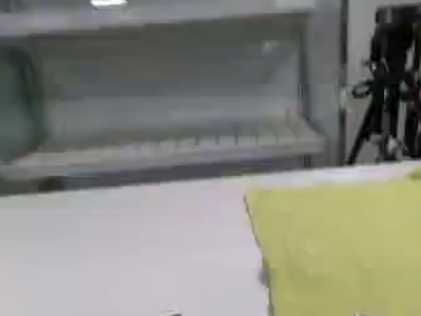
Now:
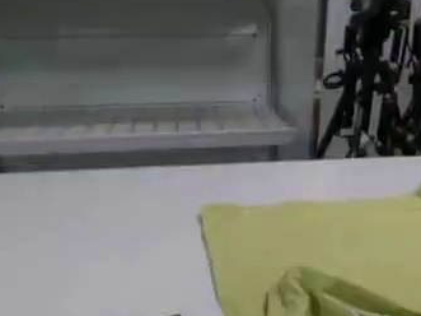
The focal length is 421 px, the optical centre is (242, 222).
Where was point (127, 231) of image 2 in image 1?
[179, 228]
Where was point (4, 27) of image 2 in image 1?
[65, 63]
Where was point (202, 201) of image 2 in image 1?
[239, 204]
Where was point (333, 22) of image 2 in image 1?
[361, 34]
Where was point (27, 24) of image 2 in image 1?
[84, 59]
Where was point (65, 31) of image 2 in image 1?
[116, 62]
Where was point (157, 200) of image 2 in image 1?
[202, 204]
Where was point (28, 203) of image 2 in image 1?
[100, 210]
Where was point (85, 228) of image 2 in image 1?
[147, 228]
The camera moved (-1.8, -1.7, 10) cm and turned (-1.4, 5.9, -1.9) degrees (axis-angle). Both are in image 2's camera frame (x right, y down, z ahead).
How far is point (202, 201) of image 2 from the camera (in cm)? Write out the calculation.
Match in image 1: (239, 204)
Lens distortion: small
With the camera's turn undone = (239, 204) rotated by (1.4, -5.9, 1.9) degrees = (196, 193)
Parallax in y = 193 - 201 = -8 px, too small to triangulate
Depth ≈ 49.6 cm
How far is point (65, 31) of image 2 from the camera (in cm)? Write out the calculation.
Match in image 1: (116, 62)
Lens distortion: small
With the camera's turn undone = (116, 62) rotated by (1.4, -5.9, 1.9) degrees = (71, 39)
Parallax in y = 39 - 31 = 8 px, too small to triangulate
Depth ≈ 123.4 cm
